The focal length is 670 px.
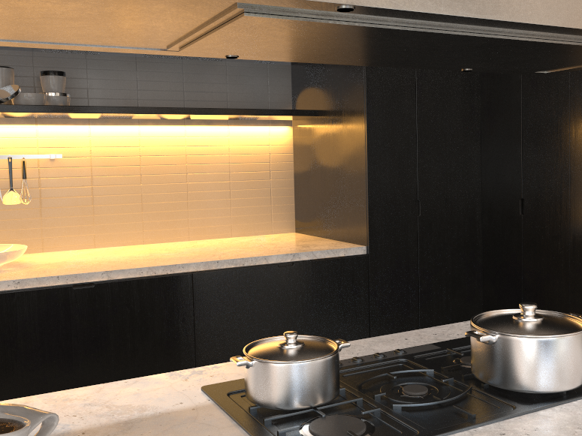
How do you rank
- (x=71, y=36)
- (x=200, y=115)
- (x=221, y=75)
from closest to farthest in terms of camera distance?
(x=71, y=36) < (x=200, y=115) < (x=221, y=75)

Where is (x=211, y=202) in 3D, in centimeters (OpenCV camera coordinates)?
(-55, -10, 462)

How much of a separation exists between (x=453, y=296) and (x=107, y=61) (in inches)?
106

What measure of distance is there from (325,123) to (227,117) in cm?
65

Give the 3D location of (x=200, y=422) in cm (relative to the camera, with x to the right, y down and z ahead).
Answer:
(-18, 41, 137)

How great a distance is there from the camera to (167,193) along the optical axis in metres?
4.48

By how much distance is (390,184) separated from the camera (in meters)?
4.04

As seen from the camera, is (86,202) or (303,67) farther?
(303,67)

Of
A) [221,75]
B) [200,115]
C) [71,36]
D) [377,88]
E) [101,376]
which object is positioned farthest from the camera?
[221,75]

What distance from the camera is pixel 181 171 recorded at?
4516 millimetres

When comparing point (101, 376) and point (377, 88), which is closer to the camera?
point (101, 376)

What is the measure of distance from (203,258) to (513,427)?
260 centimetres

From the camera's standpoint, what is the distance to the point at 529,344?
1384 millimetres

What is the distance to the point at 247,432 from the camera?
1298 mm

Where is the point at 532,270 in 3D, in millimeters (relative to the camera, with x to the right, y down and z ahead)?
(1465, 320, 3989)

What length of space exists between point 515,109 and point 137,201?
248cm

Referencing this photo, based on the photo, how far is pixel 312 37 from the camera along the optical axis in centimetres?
119

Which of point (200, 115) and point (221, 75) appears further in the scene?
point (221, 75)

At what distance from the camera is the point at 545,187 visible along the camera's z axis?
3.85 m

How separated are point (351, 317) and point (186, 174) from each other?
149 centimetres

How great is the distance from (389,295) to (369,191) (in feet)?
2.16

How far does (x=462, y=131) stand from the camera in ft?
13.9

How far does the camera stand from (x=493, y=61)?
1.51 meters
